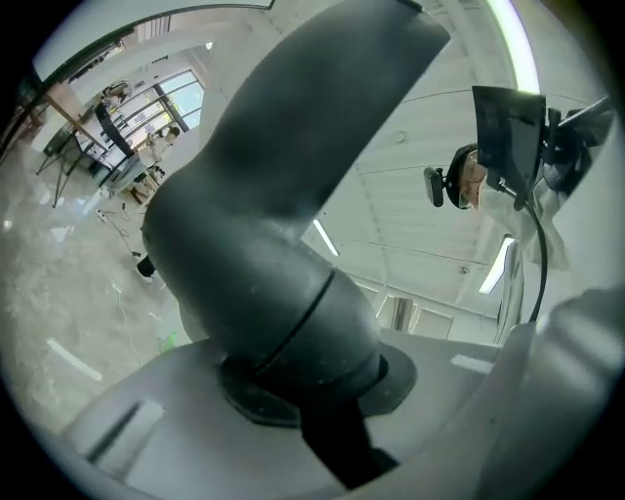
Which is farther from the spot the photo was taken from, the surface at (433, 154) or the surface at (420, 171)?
Between the surface at (433, 154) and the surface at (420, 171), the one lying at greater depth is the surface at (420, 171).
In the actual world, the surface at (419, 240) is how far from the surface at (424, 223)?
As the crow flies, the surface at (419, 240) to the surface at (424, 223) is 0.34 meters.
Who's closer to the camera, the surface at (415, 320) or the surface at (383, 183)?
Between the surface at (415, 320) and the surface at (383, 183), the one that comes first in depth is the surface at (383, 183).
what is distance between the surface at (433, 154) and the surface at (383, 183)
The distance separating the surface at (433, 154) and the surface at (383, 183) is roughly 0.75 meters.
